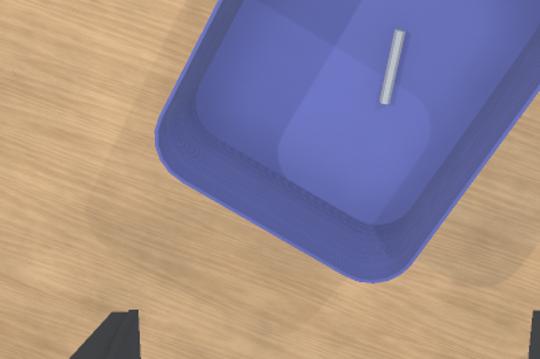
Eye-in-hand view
* **left or right from the jaws to the driver bit:** right
* **required vertical fingertip shift to the driver bit, wrist frame (centimeters):** up: 1.6
* **gripper tip distance to the bin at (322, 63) (centimeters):** 36.9
* **end effector tip to point (283, 191) distance (centimeters):** 36.7
* **point (507, 110) lateral offset from jaws (centimeters):** right: 12.2
* **distance camera to the driver bit (centimeters):** 50.6
